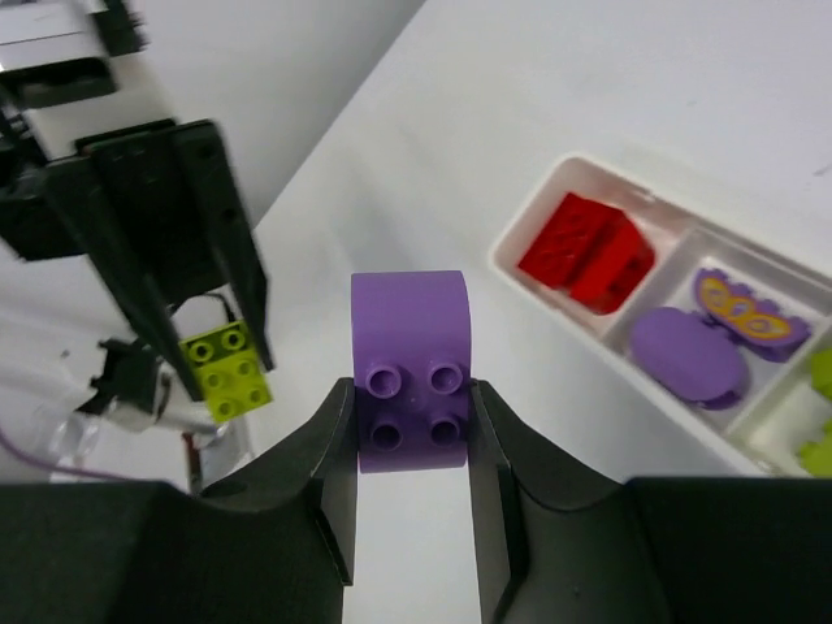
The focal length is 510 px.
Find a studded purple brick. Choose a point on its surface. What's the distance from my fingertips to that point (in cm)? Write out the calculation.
Where the fingertips would meet: at (415, 392), depth ≈ 14.9 cm
Studded purple brick: at (411, 319), depth ≈ 13.5 cm
Forward = object depth - fingertip depth = 13.5 - 14.9 = -1.4 cm
Right of the fingertips ≈ -0.1 cm
Down from the fingertips ≈ -2.1 cm
Total distance = √(forward² + right² + down²) = √((-1.4)² + (-0.1)² + (-2.1)²) = 2.5 cm
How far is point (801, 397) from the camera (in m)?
0.26
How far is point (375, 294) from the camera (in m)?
0.14
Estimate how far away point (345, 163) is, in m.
0.67
